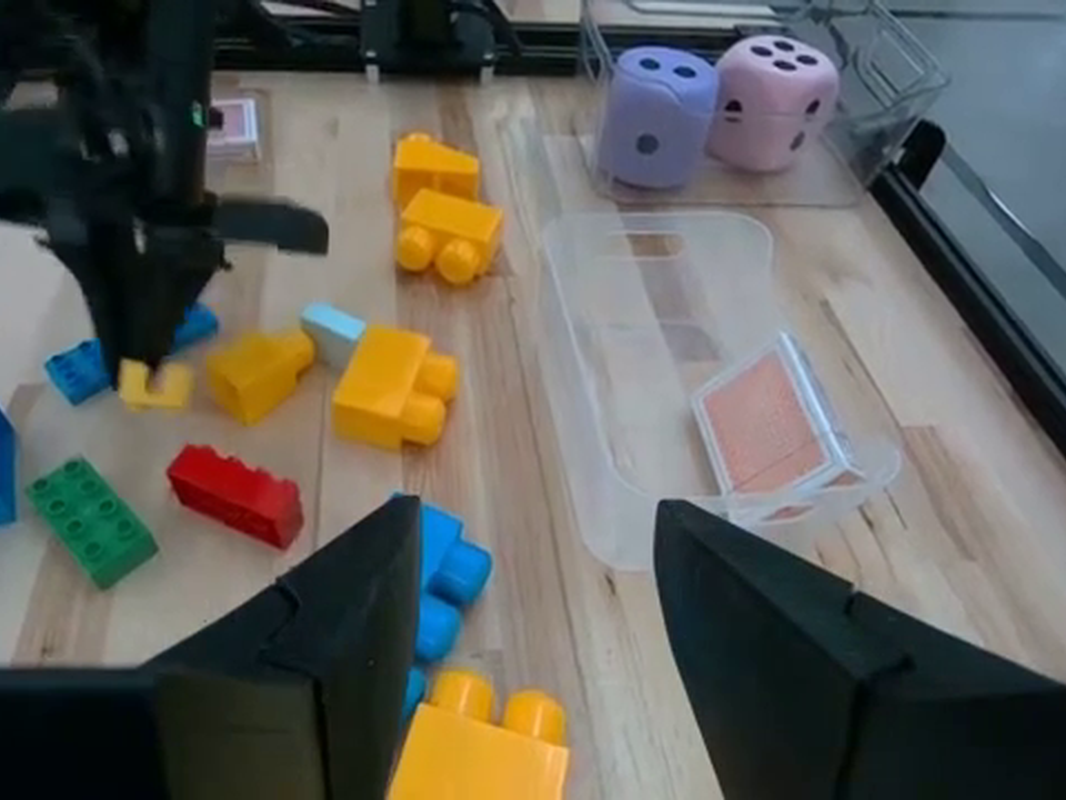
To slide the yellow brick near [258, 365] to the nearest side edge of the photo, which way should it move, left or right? Left.
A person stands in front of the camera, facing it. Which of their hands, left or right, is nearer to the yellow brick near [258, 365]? Right.
